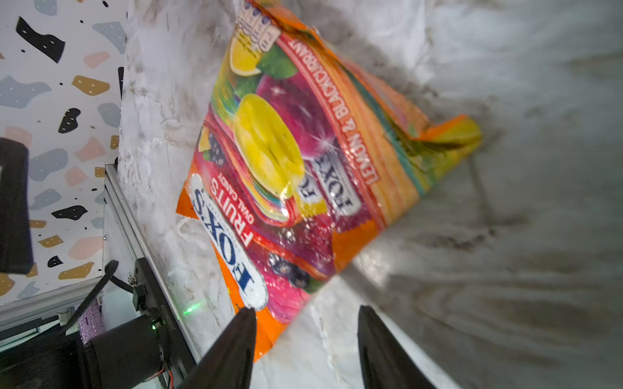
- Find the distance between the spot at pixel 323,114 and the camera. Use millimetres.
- 88 millimetres
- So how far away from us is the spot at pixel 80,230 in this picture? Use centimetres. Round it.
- 44 centimetres
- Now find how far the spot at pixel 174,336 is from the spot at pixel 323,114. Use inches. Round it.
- 11 inches
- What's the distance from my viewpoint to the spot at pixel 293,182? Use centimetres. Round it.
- 10 centimetres
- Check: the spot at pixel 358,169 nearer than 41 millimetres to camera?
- no
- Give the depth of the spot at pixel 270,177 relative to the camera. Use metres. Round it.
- 0.11 metres
